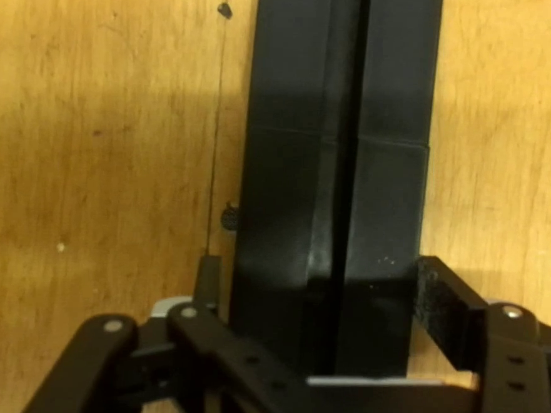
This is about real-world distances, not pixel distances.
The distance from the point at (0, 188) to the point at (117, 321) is 8.8 centimeters.
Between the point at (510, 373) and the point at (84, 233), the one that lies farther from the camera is the point at (84, 233).
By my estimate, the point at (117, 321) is 10.9 centimeters from the camera.
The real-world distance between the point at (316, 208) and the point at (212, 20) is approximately 8.0 centimeters.
